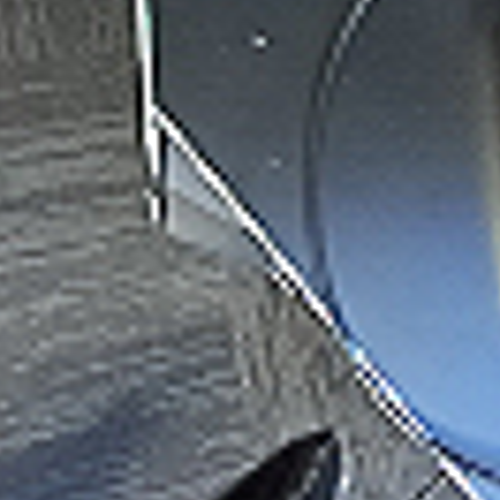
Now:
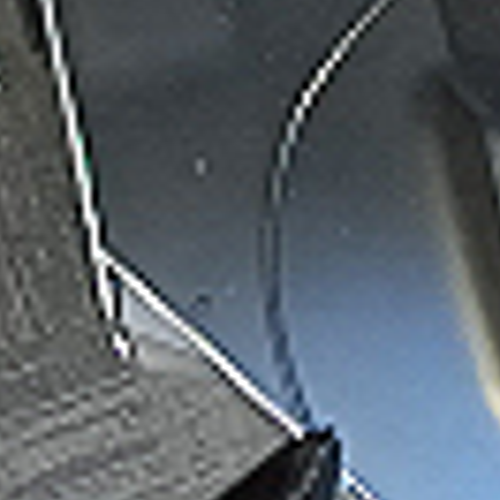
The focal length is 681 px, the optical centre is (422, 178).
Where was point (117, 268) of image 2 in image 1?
[169, 127]
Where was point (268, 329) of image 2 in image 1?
[306, 213]
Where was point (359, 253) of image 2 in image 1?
[402, 149]
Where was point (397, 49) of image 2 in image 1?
out of view
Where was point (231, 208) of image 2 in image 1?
[284, 85]
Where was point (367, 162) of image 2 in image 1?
[421, 62]
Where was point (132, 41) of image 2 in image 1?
out of view
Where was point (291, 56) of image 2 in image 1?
out of view
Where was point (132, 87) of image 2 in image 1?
out of view
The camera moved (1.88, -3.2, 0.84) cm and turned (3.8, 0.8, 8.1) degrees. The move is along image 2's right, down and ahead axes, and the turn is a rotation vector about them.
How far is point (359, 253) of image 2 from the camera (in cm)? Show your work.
In image 1: (402, 149)
Lens distortion: small
Without the rotation = (402, 149) rotated by (-3.8, -0.8, -8.1) degrees = (392, 198)
Shift in y = 198 - 253 = -55 px
Pixels from centre = 198 - 178 = 20 px
Depth = (focal length * move down - pixels from centre * move ahead) / shift = (681 * (-3.2) - 20 * 0.84) / (-55) = (-2179.2 - 16.8) / (-55) = -2196 / (-55) = 39.9 cm
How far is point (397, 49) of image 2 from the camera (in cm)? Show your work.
In image 1: out of view, so can't triangulate
Estimated depth: about 42.0 cm
